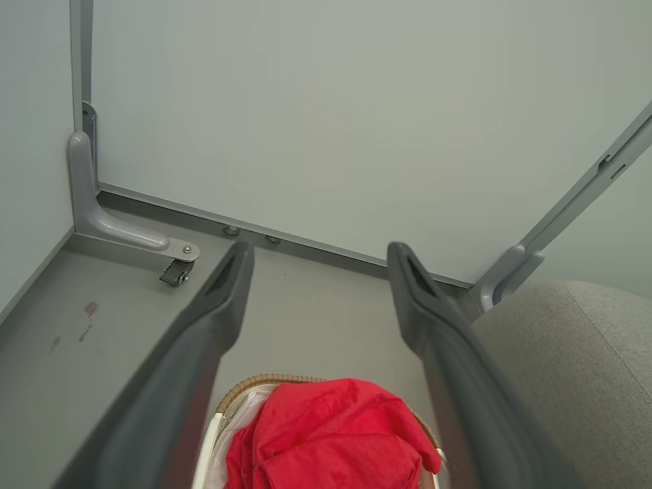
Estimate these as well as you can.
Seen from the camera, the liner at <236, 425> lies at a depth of 0.398 meters.
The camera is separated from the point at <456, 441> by 0.063 meters.
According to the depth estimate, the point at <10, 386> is 0.409 meters from the camera.
